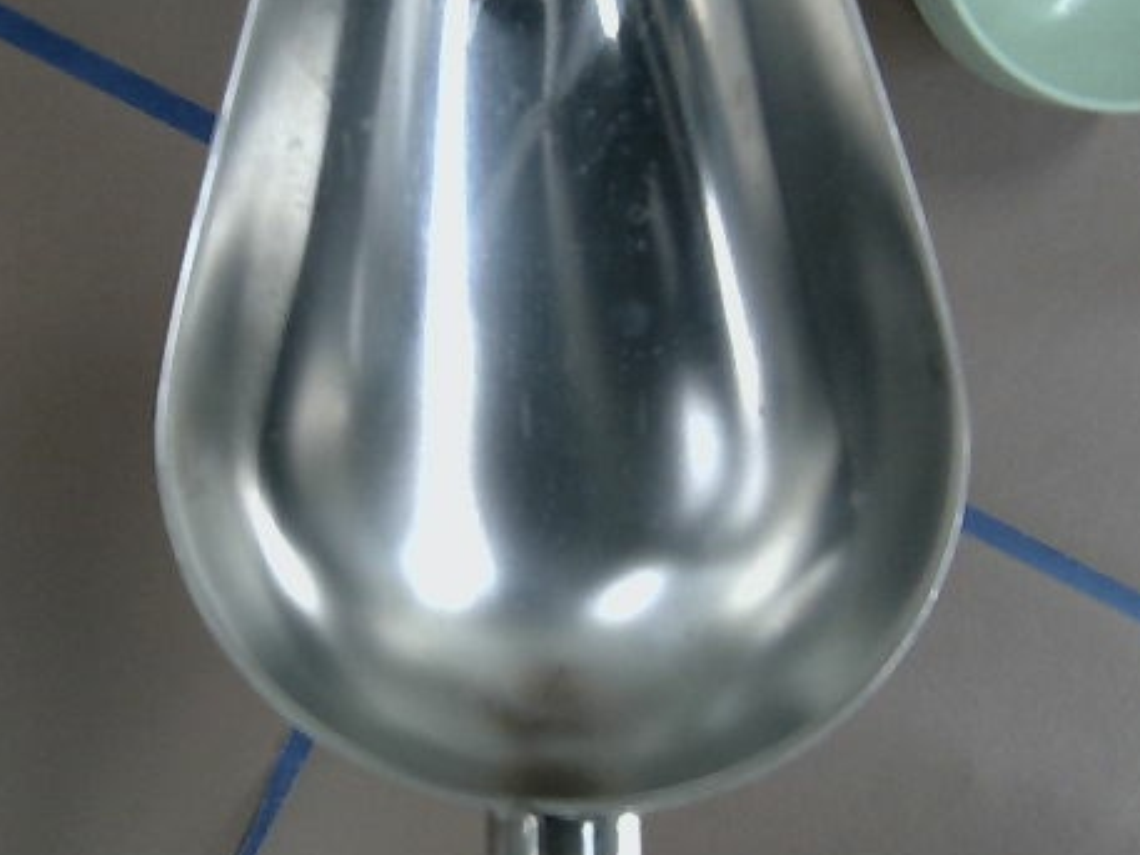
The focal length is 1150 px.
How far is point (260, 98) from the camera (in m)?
0.160
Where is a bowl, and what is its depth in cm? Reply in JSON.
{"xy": [1083, 1], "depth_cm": 38.6}
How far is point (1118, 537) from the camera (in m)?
0.440
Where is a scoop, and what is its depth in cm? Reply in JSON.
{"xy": [562, 400], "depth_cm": 14.4}
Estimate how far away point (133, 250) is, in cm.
37.0
